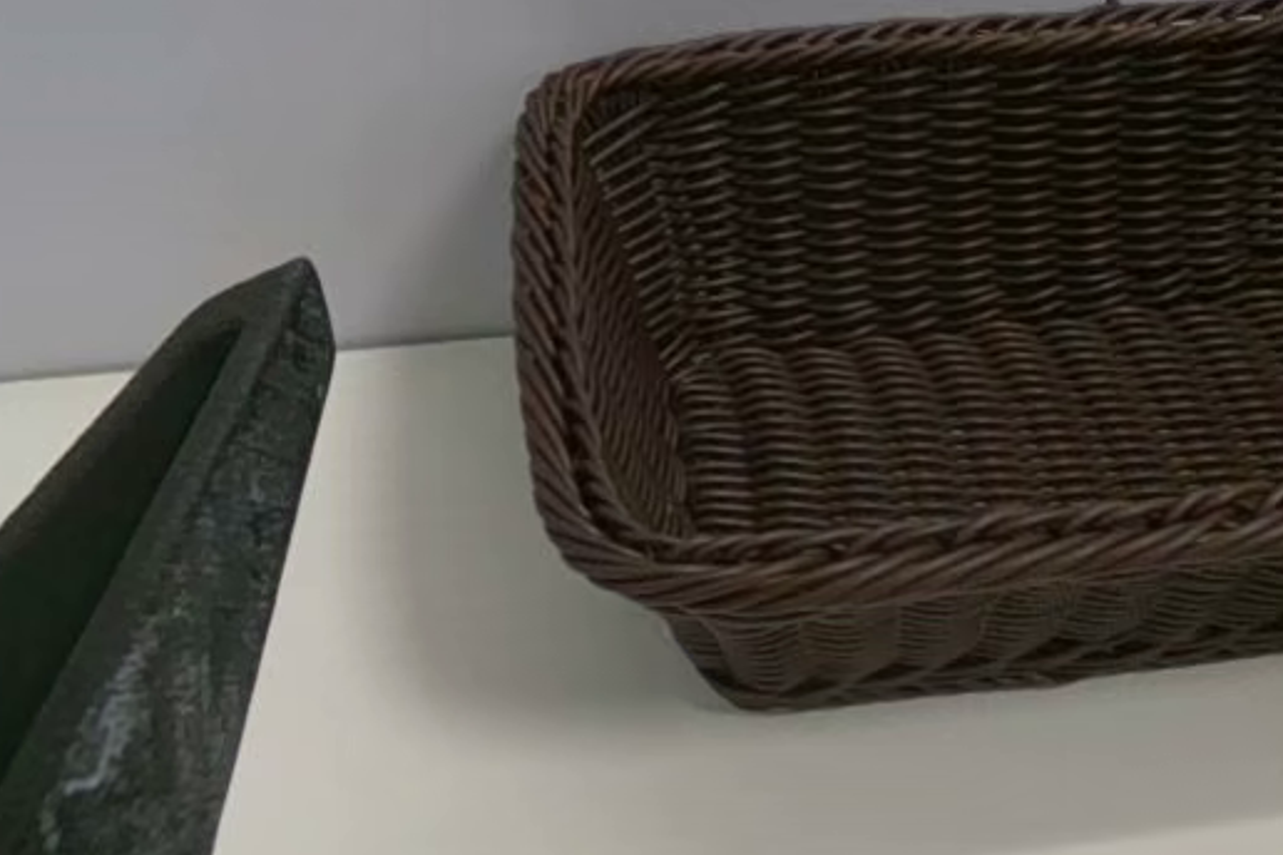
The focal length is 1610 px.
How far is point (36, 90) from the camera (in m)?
0.45
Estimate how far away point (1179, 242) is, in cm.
51.5
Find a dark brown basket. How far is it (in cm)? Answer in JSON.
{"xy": [1025, 301], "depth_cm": 51.8}
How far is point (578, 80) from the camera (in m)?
0.45
